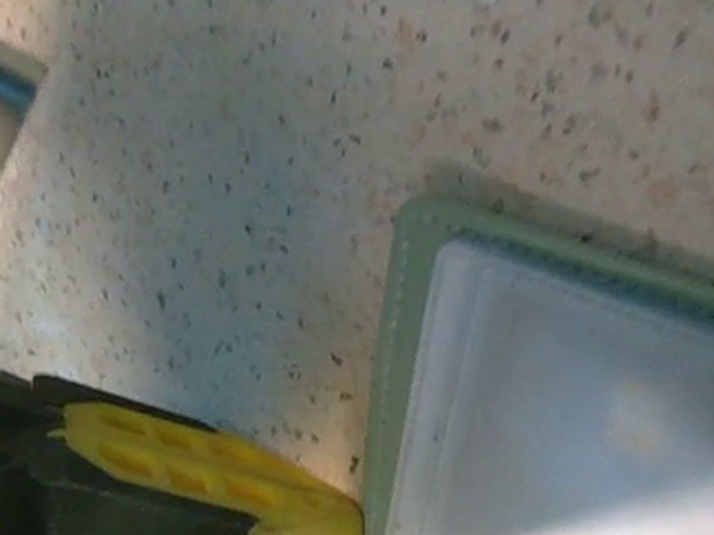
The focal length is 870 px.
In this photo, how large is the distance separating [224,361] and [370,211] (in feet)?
0.198

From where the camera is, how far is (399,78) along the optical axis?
0.520 ft

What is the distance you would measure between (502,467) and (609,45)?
0.066 m

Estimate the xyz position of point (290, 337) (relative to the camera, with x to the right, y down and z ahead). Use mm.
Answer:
(-14, 15, 186)

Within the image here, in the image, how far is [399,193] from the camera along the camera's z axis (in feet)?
0.528

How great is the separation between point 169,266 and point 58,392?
0.058m

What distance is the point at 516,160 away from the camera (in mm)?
143

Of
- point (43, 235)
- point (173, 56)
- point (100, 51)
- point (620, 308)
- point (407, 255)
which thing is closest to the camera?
point (620, 308)

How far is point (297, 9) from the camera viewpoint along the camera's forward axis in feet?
0.575

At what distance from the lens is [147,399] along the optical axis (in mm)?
230

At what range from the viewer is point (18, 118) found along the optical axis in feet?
0.379

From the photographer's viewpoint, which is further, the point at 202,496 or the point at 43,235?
the point at 43,235

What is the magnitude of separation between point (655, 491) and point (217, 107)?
4.91 inches

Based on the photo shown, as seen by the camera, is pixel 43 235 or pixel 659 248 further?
pixel 43 235

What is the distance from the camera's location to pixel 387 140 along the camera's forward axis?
16.1cm

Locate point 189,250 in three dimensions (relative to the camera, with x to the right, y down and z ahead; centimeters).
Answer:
(-4.0, -0.4, 20.9)

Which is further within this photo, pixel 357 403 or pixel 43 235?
pixel 43 235

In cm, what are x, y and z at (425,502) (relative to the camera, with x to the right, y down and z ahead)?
(1.2, 4.2, 15.2)

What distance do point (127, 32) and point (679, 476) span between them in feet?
0.544

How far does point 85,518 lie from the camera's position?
0.129 metres

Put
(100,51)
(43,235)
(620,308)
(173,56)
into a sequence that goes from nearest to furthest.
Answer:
1. (620,308)
2. (173,56)
3. (100,51)
4. (43,235)

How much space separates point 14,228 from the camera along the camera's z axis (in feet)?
0.901

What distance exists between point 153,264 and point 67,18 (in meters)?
0.072
